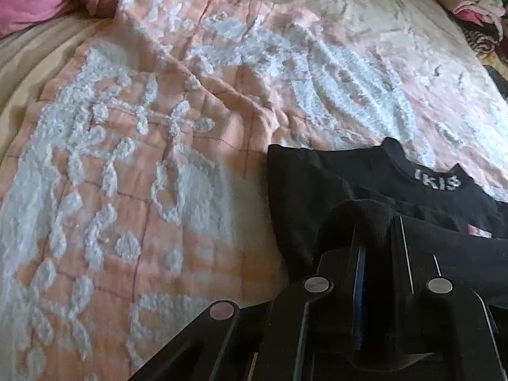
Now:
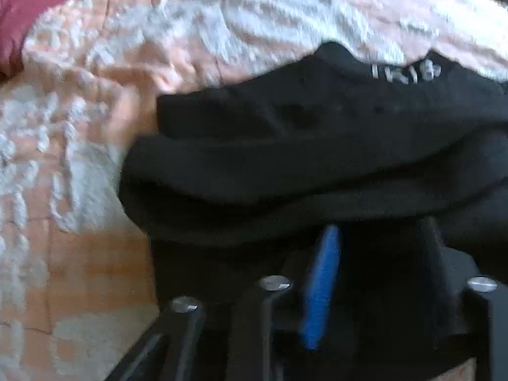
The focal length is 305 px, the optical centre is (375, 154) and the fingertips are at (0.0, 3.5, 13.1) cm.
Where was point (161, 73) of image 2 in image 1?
[265, 115]
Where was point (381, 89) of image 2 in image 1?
[418, 189]
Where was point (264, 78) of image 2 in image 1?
[342, 154]
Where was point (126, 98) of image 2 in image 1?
[233, 125]
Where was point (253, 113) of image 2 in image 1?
[341, 188]
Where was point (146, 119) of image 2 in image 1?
[252, 156]
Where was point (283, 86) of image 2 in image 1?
[358, 169]
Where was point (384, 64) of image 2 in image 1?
[423, 169]
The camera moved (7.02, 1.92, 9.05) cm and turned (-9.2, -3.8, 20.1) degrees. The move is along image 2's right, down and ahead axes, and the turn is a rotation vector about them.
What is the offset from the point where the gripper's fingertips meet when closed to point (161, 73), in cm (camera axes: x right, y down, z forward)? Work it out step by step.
Same point in image 1: (265, 115)
Lens distortion: too large to triangulate
Depth by eye ≈ 19.5 cm
Right of the camera ≈ -17.3 cm
Down from the camera ≈ -6.5 cm
Offset = (right, down, depth) - fingertips = (-17.3, -6.5, 19.5) - (0.0, 3.5, 13.1) = (-17.3, -10.0, 6.4) cm
Between the fingers? no
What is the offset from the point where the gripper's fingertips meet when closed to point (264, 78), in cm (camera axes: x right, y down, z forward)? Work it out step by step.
Same point in image 1: (342, 154)
Lens distortion: too large to triangulate
Depth by eye ≈ 22.1 cm
Right of the camera ≈ -8.7 cm
Down from the camera ≈ -5.9 cm
Offset = (right, down, depth) - fingertips = (-8.7, -5.9, 22.1) - (0.0, 3.5, 13.1) = (-8.7, -9.4, 9.0) cm
Between the fingers? no
